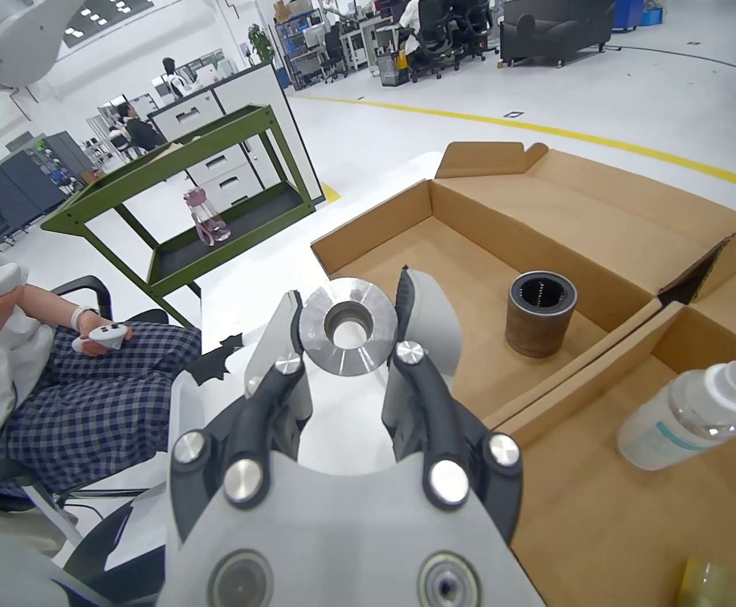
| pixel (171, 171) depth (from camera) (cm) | 77 |
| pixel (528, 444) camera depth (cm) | 22 |
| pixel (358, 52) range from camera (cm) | 495 |
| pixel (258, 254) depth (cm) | 58 |
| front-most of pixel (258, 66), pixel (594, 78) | pixel (258, 66) |
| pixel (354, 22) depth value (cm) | 446 |
